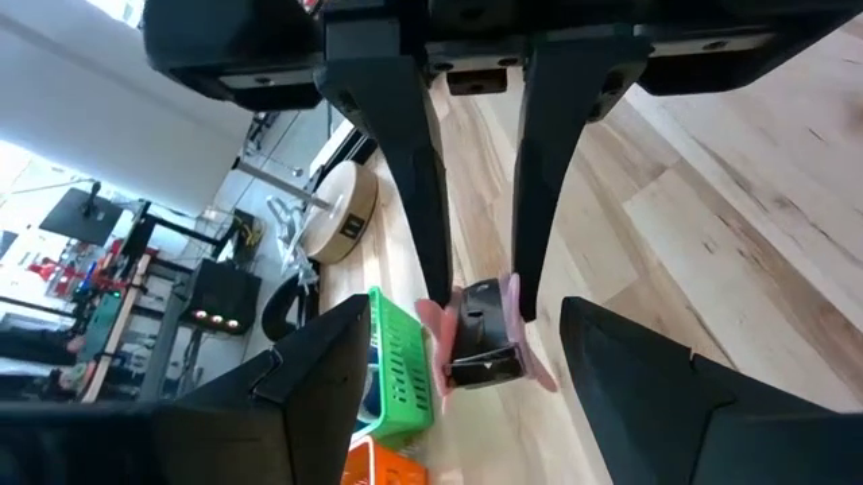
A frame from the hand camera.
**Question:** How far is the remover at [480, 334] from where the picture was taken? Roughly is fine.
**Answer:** Roughly 11 centimeters.

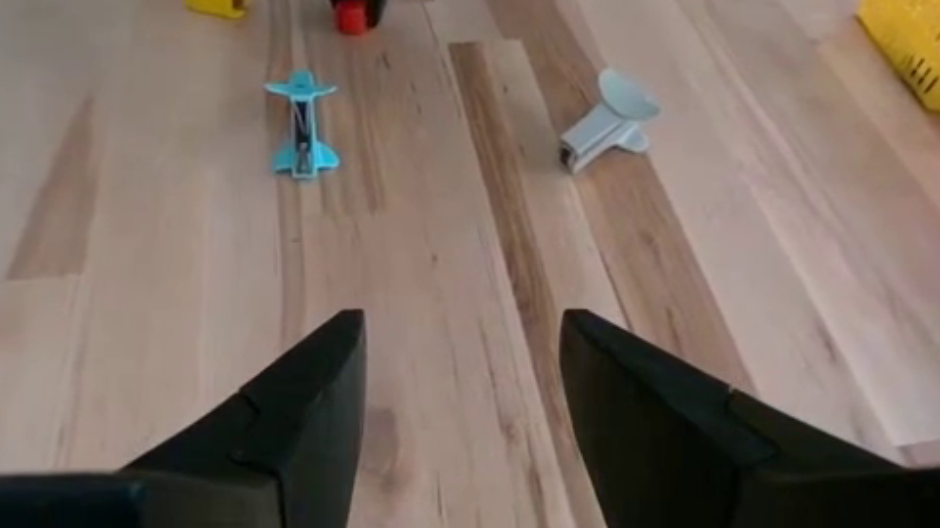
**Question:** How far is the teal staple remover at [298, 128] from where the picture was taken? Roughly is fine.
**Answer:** Roughly 31 centimeters.

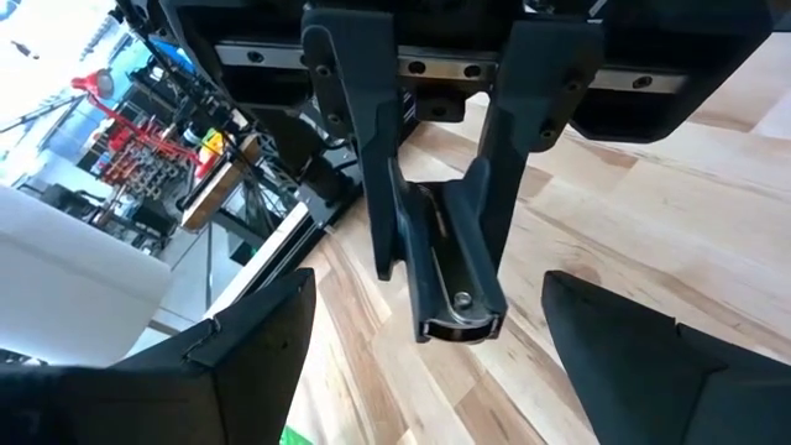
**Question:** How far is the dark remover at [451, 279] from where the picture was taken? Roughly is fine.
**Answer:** Roughly 10 centimeters.

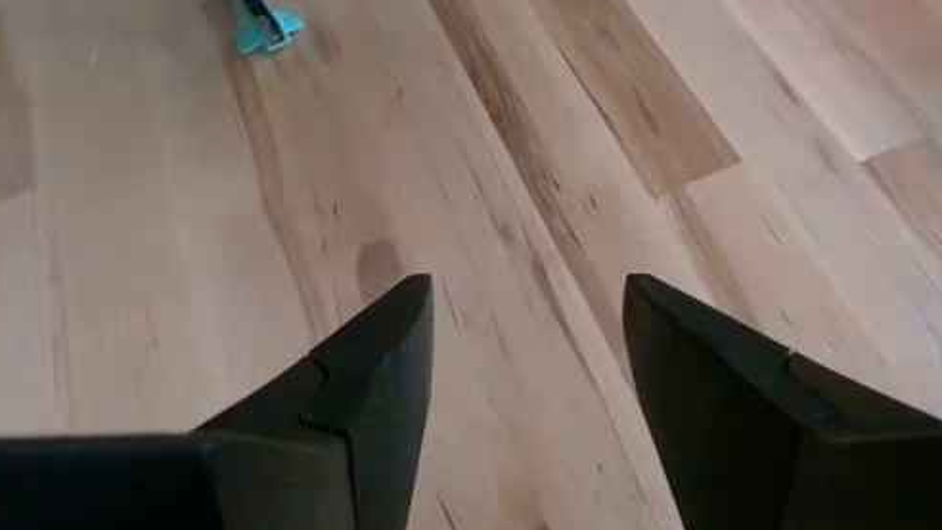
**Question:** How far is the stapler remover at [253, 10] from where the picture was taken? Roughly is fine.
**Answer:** Roughly 28 centimeters.

